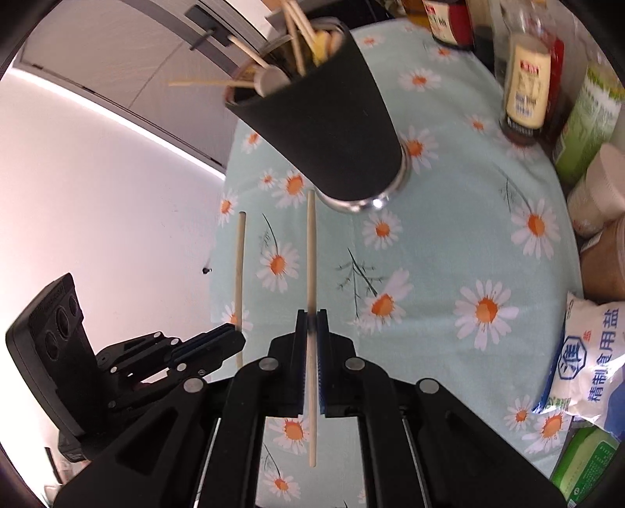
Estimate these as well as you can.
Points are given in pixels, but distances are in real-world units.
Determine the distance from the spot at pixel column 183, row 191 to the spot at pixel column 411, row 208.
Around 1573 mm

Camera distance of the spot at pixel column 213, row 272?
Around 353 mm

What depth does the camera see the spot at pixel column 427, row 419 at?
Around 51 mm

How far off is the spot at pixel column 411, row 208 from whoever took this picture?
Around 223 mm

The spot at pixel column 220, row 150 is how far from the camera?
Around 1427 mm

